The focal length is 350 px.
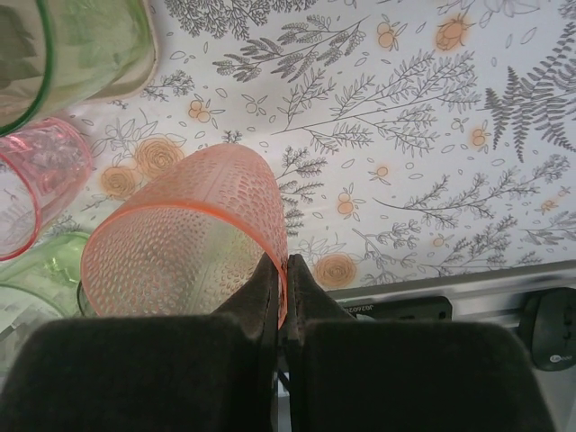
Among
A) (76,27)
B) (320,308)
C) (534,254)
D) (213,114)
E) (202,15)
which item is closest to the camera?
(320,308)

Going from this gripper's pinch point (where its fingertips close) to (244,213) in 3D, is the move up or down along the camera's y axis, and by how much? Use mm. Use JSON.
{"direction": "up", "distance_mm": 19}

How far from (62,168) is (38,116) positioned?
0.12m

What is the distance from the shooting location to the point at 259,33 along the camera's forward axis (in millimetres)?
244

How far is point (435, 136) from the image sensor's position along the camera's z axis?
10.91 inches

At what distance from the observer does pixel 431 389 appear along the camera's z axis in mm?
31

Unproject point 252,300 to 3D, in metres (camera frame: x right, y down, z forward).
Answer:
(-0.010, 0.022, 0.092)

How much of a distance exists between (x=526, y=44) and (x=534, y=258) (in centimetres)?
19.1

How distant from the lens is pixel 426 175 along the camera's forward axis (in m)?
0.29

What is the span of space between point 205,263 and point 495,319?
1.064ft

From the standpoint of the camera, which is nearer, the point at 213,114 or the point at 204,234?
the point at 204,234

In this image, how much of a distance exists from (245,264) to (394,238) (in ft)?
0.59

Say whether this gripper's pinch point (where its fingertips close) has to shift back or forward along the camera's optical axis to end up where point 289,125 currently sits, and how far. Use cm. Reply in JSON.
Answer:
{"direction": "forward", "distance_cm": 12.3}

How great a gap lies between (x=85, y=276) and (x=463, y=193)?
28.3 centimetres

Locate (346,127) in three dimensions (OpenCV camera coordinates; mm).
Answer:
(43, -67, 273)

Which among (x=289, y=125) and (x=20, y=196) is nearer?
(x=289, y=125)

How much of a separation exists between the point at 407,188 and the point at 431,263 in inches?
3.23

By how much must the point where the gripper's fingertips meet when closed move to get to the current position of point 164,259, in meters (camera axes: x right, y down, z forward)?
(-0.056, 0.002, 0.015)

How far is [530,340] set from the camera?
34.0cm

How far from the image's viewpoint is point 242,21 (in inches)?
9.47

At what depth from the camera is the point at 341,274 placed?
0.33m

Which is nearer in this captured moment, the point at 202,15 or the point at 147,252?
the point at 147,252

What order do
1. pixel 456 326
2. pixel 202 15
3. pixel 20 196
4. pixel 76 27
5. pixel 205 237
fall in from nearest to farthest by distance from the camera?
pixel 456 326
pixel 76 27
pixel 205 237
pixel 202 15
pixel 20 196

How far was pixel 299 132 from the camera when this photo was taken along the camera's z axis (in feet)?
0.90

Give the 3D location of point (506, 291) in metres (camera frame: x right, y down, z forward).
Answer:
(0.213, 0.075, 0.346)

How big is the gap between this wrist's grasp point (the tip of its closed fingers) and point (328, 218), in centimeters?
16.2

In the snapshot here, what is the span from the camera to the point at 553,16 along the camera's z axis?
24.3cm
